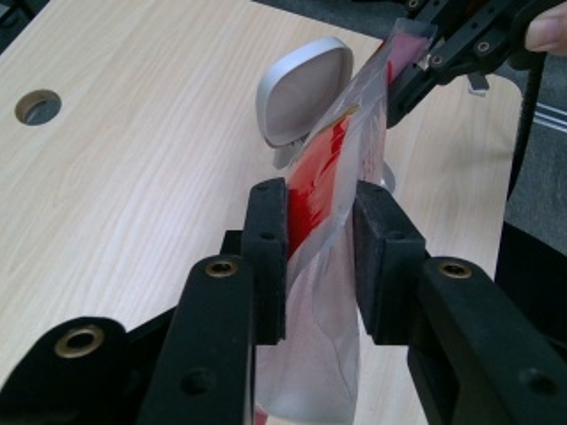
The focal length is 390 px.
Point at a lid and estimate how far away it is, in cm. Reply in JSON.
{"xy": [302, 84], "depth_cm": 25.8}
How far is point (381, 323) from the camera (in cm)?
8.9
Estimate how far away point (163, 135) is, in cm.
41.8
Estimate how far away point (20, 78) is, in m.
0.439
